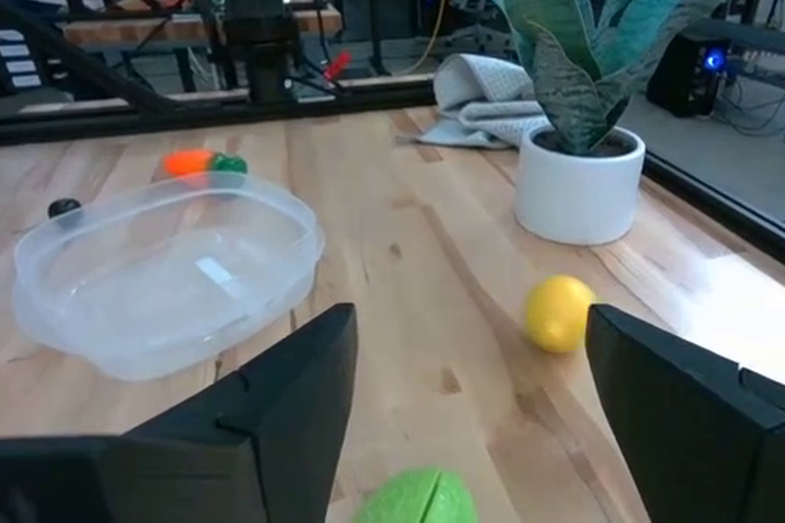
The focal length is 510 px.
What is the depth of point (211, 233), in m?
0.422
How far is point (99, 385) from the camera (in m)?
0.285
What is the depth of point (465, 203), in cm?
47.7
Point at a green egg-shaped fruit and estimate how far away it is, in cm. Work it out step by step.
Location: (424, 497)
Edge pixels: (372, 495), (470, 495)
Size in the image = 470 - 372 = 98 px
True size ~ 3.6 cm
Depth = focal length * true size / size in the image = 510 * 3.6 / 98 = 18.7 cm
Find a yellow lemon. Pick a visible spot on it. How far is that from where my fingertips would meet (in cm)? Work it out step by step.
Where the fingertips would meet: at (486, 324), depth ~ 10.9 cm
Yellow lemon: at (559, 300), depth ~ 29.5 cm
Forward = object depth - fingertip depth = 29.5 - 10.9 = 18.6 cm
Right of the fingertips ~ 6.0 cm
Down from the fingertips ~ 1.8 cm
Total distance = sqrt(forward**2 + right**2 + down**2) = sqrt(18.6**2 + 6.0**2 + 1.8**2) = 19.6 cm
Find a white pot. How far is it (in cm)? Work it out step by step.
Location: (576, 192)
Edge pixels: (517, 184), (638, 187)
Size in the image = sqrt((638 - 517)**2 + (187 - 184)**2) = 121 px
True size ~ 9.5 cm
Depth = focal length * true size / size in the image = 510 * 9.5 / 121 = 40.0 cm
